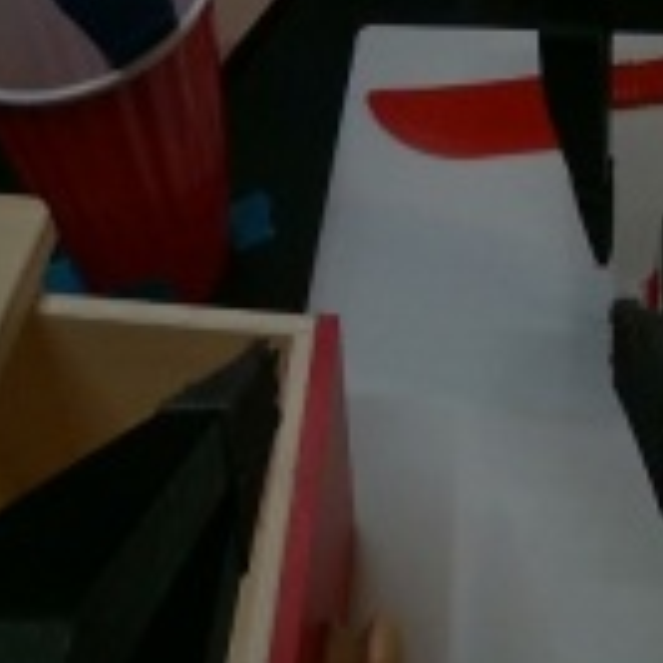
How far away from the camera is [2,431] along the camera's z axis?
250 millimetres

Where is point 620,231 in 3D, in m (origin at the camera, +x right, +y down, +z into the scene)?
(0.124, -0.032, 0.318)

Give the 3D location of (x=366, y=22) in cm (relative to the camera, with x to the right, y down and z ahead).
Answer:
(1.9, -12.9, 42.2)

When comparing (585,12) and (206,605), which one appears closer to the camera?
(206,605)

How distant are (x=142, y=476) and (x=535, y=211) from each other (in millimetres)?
263

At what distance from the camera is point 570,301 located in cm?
30.5

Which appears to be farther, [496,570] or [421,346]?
[421,346]

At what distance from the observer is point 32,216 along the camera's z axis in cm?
21.1

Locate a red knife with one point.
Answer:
(620, 97)

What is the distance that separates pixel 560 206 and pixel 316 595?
0.198m

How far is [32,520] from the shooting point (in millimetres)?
93

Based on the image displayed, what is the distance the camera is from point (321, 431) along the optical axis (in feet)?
0.613

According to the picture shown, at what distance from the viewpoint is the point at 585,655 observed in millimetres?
238

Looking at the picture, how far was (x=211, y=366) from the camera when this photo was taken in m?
0.211

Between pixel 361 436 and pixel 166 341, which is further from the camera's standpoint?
pixel 361 436

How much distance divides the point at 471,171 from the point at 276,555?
0.216 meters

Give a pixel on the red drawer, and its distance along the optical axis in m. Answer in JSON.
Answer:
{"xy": [311, 570], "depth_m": 0.177}

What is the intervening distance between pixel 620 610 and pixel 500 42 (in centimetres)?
23.6

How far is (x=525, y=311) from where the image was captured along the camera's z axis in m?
0.306
